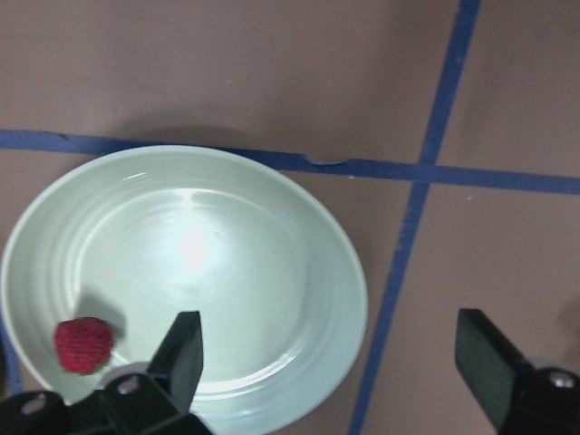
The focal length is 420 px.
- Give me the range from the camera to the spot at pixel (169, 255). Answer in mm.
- 236 millimeters
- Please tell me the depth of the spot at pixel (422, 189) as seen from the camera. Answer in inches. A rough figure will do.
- 9 inches
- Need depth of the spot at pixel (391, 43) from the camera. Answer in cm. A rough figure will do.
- 20 centimeters
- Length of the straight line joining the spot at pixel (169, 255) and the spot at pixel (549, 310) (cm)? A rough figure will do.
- 23 centimeters
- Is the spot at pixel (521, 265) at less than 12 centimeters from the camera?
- no
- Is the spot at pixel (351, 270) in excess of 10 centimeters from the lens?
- yes
